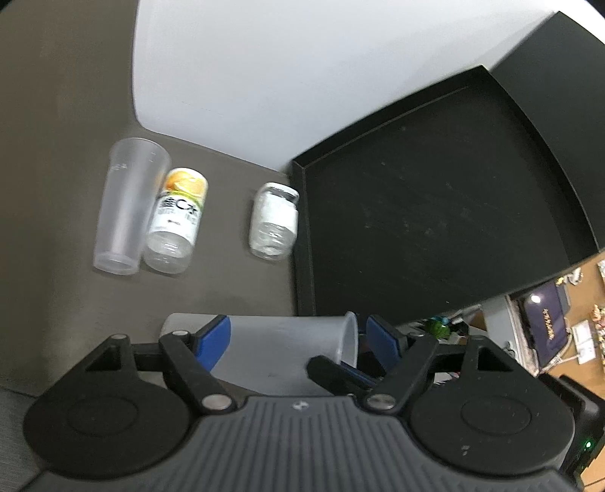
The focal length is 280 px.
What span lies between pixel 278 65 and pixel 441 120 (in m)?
0.27

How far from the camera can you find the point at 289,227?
0.39m

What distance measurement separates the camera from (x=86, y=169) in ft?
0.76

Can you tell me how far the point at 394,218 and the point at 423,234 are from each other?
52mm

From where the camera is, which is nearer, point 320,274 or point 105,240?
point 105,240

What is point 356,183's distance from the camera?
1.487 ft

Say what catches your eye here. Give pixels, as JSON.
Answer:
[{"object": "clear jar", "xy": [273, 221]}, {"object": "frosted plastic cup", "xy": [280, 347]}]

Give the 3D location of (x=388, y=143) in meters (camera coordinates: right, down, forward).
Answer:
(0.146, -0.187, 0.433)

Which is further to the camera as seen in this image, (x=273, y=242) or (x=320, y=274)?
(x=320, y=274)

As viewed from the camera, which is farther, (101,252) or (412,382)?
(101,252)

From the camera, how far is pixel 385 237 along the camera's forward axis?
387 mm

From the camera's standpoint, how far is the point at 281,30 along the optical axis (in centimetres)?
30.1

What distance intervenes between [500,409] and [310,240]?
43.1cm

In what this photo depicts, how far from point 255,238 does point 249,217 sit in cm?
6.2

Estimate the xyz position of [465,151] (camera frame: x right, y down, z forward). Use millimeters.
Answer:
(238, -150, 341)

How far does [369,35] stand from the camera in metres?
0.31

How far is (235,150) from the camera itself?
0.49 meters

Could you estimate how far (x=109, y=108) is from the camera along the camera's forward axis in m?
0.25
